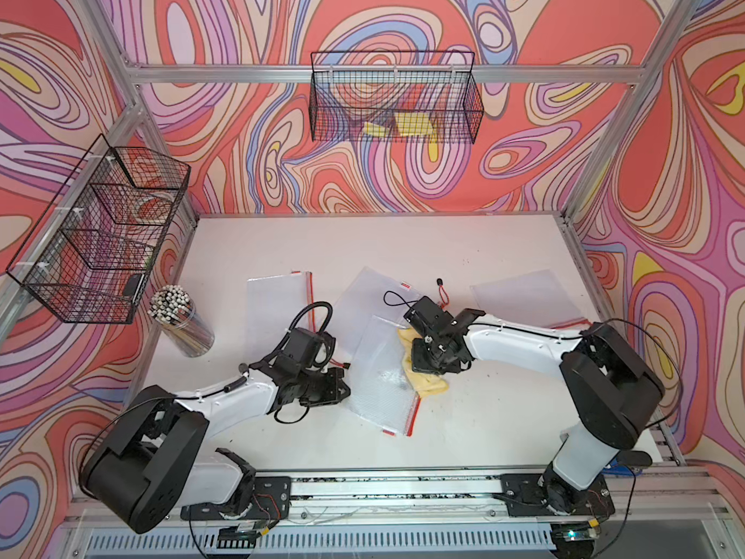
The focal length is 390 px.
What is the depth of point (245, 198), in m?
1.219
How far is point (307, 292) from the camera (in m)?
1.047
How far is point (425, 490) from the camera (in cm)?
76.8
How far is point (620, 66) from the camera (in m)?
0.914
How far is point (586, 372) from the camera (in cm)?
47.1
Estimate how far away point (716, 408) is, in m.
0.752
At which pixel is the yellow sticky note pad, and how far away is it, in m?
(409, 122), 0.915 m
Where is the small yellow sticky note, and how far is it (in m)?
(377, 129), 0.839 m
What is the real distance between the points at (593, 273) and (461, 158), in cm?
50.9
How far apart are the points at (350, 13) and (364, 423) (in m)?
0.873
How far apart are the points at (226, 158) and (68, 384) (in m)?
0.654
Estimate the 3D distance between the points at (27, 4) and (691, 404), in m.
1.452
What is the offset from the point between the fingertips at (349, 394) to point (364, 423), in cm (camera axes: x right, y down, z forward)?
3.4, 5.1, -2.9
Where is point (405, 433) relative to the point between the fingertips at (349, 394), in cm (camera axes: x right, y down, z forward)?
11.8, 6.5, -4.4
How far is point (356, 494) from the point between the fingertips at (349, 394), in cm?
18.7
